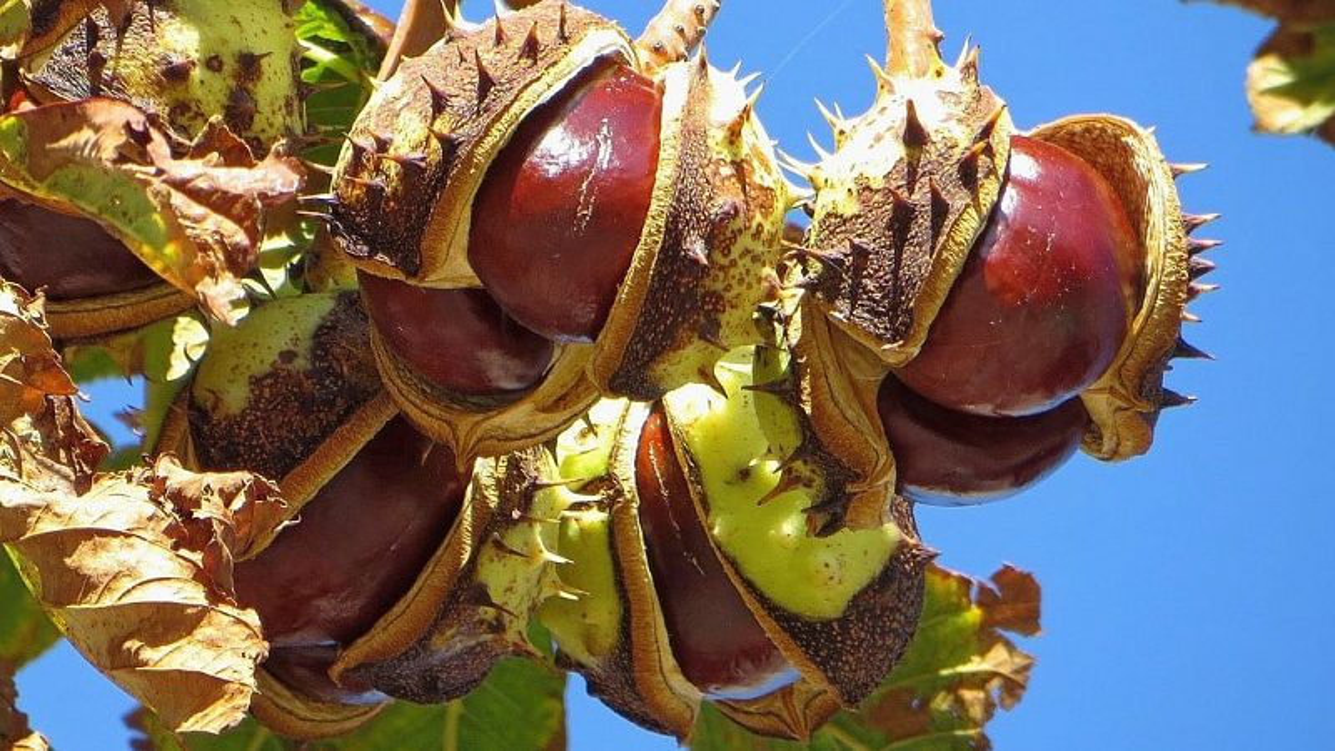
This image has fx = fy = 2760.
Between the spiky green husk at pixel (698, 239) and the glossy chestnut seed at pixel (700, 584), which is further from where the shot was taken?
the glossy chestnut seed
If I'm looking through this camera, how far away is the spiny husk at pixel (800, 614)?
roughly 36.0 centimetres
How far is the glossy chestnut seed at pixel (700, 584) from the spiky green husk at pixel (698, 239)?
roughly 6.9 centimetres
